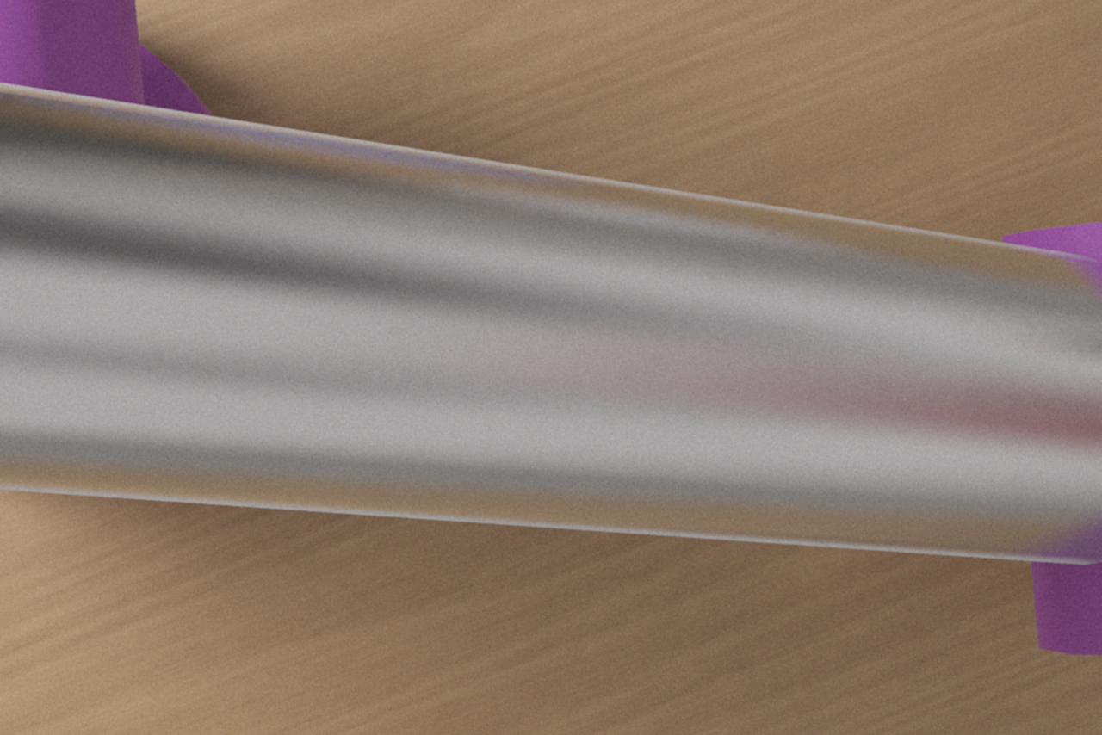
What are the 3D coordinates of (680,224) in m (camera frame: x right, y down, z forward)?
(0.025, -0.028, 0.577)

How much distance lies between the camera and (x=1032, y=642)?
2.625 ft

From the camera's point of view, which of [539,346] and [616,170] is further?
[616,170]

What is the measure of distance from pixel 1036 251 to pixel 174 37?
25.9 cm

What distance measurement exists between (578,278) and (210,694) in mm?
287

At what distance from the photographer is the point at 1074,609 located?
684 millimetres

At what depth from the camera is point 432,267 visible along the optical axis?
530mm

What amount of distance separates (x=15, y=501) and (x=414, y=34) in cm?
16.4

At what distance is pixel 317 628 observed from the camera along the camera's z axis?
800 mm

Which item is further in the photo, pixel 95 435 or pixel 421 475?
pixel 421 475

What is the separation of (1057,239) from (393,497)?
203mm

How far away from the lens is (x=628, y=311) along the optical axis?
0.555 meters

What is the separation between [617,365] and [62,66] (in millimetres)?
187

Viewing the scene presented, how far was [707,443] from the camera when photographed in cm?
57.2

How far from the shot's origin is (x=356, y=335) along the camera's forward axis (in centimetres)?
51.9

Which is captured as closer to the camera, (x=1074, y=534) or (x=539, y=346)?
(x=539, y=346)

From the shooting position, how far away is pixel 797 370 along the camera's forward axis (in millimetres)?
580

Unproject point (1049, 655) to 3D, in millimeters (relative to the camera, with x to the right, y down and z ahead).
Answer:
(133, 77, 800)

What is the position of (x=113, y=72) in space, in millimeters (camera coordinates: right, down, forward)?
(-101, -68, 690)

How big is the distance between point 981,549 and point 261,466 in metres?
0.190

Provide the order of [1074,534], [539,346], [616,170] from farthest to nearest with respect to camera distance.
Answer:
[616,170], [1074,534], [539,346]

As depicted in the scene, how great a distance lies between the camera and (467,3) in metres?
0.800

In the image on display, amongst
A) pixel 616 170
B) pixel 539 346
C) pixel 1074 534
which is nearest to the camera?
pixel 539 346
